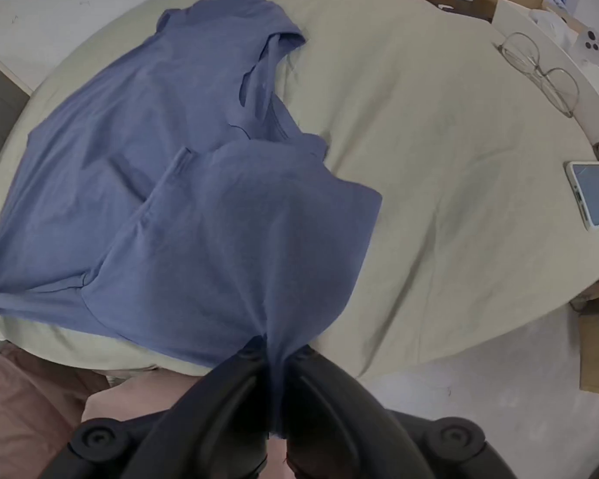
Query: Estimate, in the real 3D scene, the distance from pixel x=416, y=305 to pixel x=97, y=288.
(a) 185.7cm
(b) 46.7cm
(c) 23.4cm
(d) 93.1cm
Result: (c) 23.4cm
Query: Report the depth value at pixel x=408, y=322.
(a) 31.0cm
(b) 14.4cm
Result: (b) 14.4cm
Query: At what distance from the camera does pixel x=479, y=177 appear?
(a) 27.9cm
(b) 9.0cm
(c) 5.1cm
(d) 15.8cm
Result: (d) 15.8cm
Query: Tell me how far it is between pixel x=401, y=246 and pixel x=169, y=232.
(a) 7.4cm
(b) 15.8cm
Result: (b) 15.8cm
Query: What's the depth to pixel x=401, y=246?
(a) 15.5cm
(b) 4.5cm
(c) 2.5cm
(d) 8.4cm
Result: (a) 15.5cm
Query: At what distance from the camera does pixel x=232, y=96 appear?
(a) 9.3cm
(b) 45.0cm
(c) 4.2cm
(d) 20.5cm
Result: (d) 20.5cm
